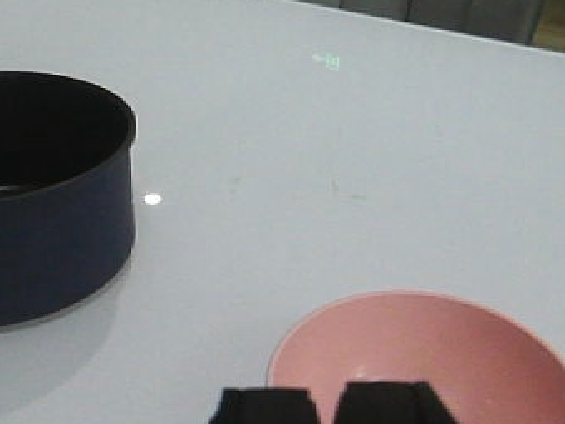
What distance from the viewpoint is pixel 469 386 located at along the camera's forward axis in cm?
39.8

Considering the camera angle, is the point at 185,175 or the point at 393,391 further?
the point at 185,175

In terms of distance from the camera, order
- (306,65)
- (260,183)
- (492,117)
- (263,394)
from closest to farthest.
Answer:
(263,394), (260,183), (492,117), (306,65)

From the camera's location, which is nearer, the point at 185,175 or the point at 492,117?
the point at 185,175

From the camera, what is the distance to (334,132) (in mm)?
690

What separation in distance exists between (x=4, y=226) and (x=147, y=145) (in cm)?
24.7

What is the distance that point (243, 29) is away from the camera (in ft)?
2.964

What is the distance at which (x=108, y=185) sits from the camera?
455 mm

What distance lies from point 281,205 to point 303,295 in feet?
0.345

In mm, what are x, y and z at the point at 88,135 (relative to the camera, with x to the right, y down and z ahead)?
(-129, -51, 554)

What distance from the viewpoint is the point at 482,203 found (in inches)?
23.45

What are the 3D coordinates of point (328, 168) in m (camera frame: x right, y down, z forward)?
(0.035, -0.033, 0.632)

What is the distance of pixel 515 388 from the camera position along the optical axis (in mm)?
382

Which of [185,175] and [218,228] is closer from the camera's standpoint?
[218,228]

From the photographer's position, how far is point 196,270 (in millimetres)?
512

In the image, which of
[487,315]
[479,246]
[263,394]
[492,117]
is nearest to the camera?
[263,394]

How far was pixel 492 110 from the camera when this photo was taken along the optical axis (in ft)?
2.423

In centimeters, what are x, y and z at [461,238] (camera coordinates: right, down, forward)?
(12.2, 1.8, 55.3)

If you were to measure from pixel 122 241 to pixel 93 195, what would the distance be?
5.9 centimetres

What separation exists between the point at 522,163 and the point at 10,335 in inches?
16.08

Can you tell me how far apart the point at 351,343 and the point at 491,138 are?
34.9 cm

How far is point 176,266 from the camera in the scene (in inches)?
20.25

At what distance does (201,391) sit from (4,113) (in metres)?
0.254
